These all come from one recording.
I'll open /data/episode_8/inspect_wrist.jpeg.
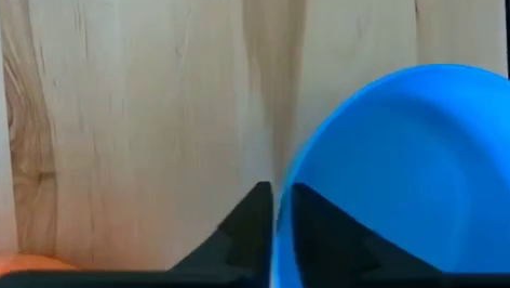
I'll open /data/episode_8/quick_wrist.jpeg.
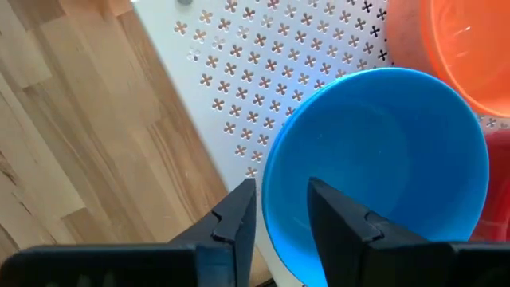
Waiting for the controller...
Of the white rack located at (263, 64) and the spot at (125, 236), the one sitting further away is the spot at (125, 236).
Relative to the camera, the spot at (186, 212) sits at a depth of 33.3 centimeters.
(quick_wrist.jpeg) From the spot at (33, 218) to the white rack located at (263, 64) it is 32.7 centimeters.
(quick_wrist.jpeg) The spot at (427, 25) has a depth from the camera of 13.8 centimeters.
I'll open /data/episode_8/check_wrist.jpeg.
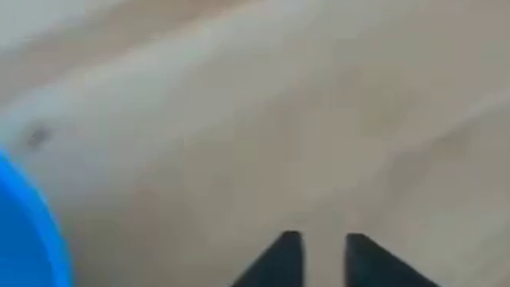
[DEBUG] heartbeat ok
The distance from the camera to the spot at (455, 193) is 21.5 centimeters.
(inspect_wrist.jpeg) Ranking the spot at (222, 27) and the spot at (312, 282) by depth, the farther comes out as the spot at (222, 27).
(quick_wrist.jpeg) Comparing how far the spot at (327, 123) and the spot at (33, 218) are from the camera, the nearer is the spot at (327, 123).
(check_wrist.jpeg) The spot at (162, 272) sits 20.0 centimeters from the camera.
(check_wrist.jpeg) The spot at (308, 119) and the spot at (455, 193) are 7.3 centimeters apart.
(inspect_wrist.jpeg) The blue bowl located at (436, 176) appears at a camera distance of 13.0 centimeters.
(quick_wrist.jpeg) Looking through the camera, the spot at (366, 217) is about 7.0 centimeters away.
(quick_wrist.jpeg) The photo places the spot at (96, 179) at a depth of 30.4 centimeters.
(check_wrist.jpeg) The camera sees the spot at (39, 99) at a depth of 21.3 centimeters.
